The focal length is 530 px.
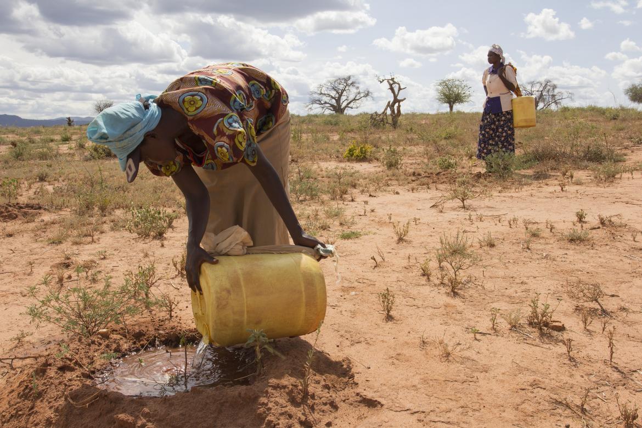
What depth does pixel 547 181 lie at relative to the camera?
6812 millimetres

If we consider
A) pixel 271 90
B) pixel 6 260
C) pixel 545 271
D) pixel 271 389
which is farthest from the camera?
pixel 6 260

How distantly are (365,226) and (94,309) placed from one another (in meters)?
2.78

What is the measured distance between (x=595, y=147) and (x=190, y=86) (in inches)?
295

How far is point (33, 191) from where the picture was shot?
7.58 metres

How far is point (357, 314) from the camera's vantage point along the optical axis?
3.21 metres

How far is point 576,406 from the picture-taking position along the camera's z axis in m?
2.20

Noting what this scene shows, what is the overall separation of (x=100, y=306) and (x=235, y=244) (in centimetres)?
104

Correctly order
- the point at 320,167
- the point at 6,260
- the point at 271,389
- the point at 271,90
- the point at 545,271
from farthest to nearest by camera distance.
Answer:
the point at 320,167 > the point at 6,260 > the point at 545,271 > the point at 271,90 > the point at 271,389

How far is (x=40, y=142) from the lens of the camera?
1515 centimetres

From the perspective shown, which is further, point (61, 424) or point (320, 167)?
point (320, 167)

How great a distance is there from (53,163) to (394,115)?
8176 mm

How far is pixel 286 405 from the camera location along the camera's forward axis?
2180 mm

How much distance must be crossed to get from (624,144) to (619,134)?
102cm

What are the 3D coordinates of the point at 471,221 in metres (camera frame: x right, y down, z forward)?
(1.42, 0.08, 5.05)

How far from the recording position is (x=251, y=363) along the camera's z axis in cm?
268

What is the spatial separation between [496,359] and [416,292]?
3.08 feet

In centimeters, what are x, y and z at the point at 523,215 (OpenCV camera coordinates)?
(195, 2, 514)

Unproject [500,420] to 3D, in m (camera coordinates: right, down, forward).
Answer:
(0.72, 0.83, 2.14)

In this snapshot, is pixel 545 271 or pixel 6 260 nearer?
pixel 545 271

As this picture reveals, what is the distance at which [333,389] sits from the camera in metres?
2.38

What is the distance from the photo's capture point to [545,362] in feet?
8.39
